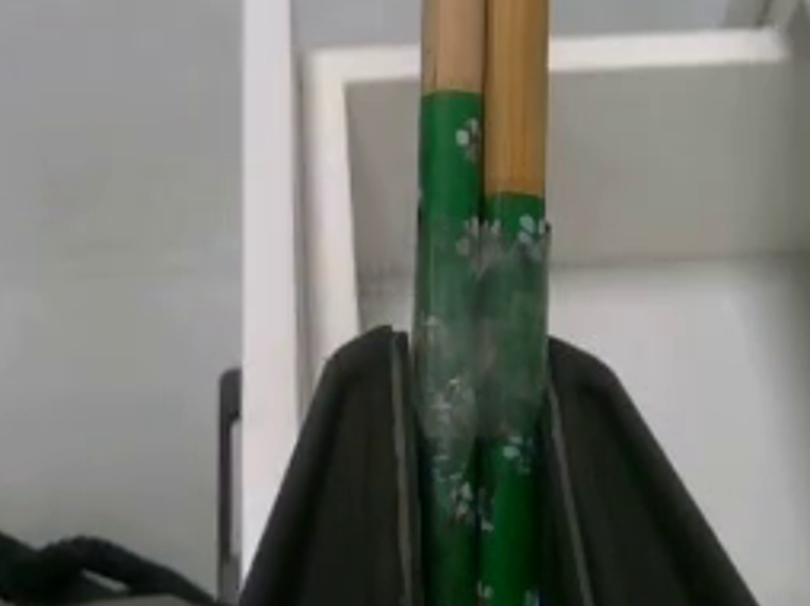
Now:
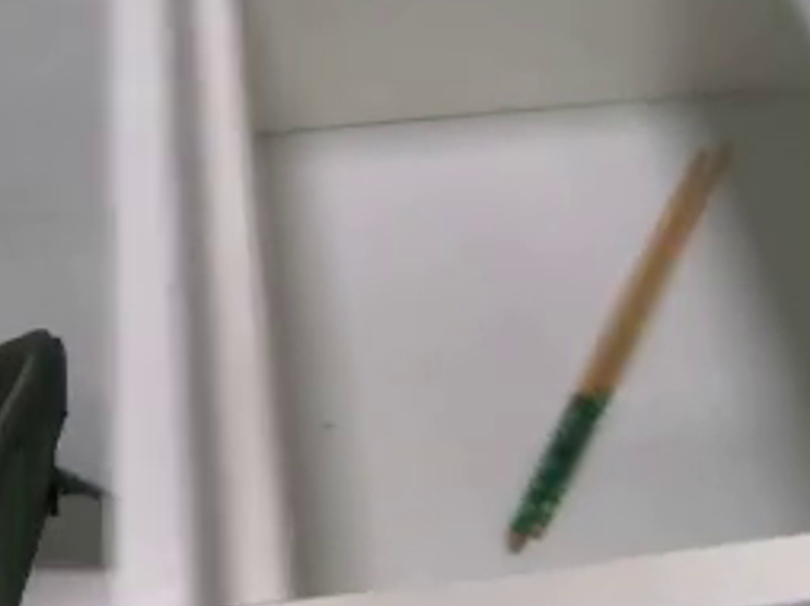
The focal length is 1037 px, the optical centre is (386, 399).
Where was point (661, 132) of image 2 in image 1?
[752, 290]
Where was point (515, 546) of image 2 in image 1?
out of view
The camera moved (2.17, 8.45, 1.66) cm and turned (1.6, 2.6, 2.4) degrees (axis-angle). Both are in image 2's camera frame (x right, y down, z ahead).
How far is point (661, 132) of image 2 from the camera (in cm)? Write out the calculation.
Match in image 1: (752, 290)
Lens distortion: small
Corrected for the turn = (752, 290) rotated by (-1.6, -2.6, -2.4) degrees = (695, 307)
Disparity in y = 307 - 132 = 175 px
Pixels from centre = 307 - 399 = -92 px
Depth = (focal length × move down - pixels from centre × move ahead) / disparity = (1037 × 8.45 - (-92) × 1.66) / 175 = (8762.65 - (-152.72)) / 175 = 8915.37 / 175 = 50.9 cm
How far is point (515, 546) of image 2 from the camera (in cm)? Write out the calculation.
Match in image 1: out of view, so can't triangulate
Depth ≈ 40.0 cm
